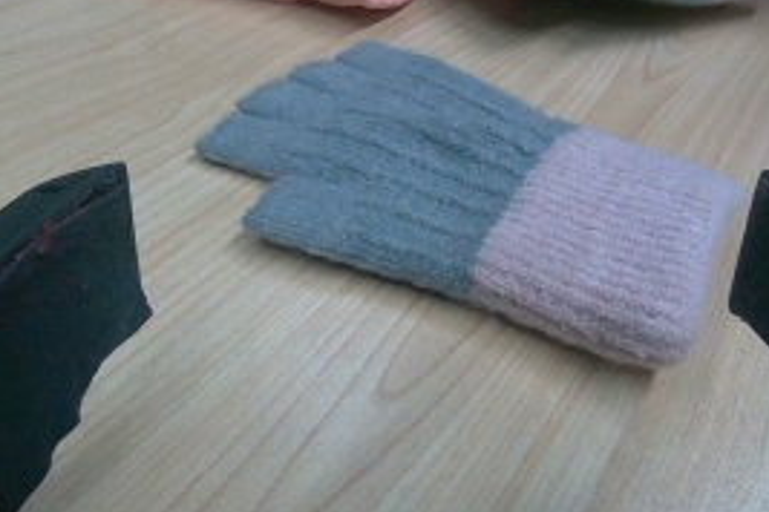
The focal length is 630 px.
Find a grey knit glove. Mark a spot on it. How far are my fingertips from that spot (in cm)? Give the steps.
Where the fingertips would meet: pixel (434, 206), depth ≈ 11.2 cm
Grey knit glove: pixel (442, 191), depth ≈ 17.7 cm
Forward = object depth - fingertip depth = 17.7 - 11.2 = 6.5 cm
Right of the fingertips ≈ 0.9 cm
Down from the fingertips ≈ 0.0 cm
Straight-line distance = √(forward² + right² + down²) = √(6.5² + 0.9² + 0.0²) = 6.6 cm
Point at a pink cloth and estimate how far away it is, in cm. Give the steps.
Position in the image: (600, 251)
Edge pixels: (506, 212), (708, 280)
Apparent span = √((708 - 506)² + (280 - 212)²) = 213 px
True span ≈ 4.9 cm
Distance from the camera = focal length · true span / apparent span = 630 · 4.9 / 213 = 14.5 cm
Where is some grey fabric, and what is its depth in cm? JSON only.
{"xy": [396, 148], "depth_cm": 19.5}
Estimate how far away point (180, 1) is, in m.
0.309
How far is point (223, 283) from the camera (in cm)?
16.5
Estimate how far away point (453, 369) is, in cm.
14.6
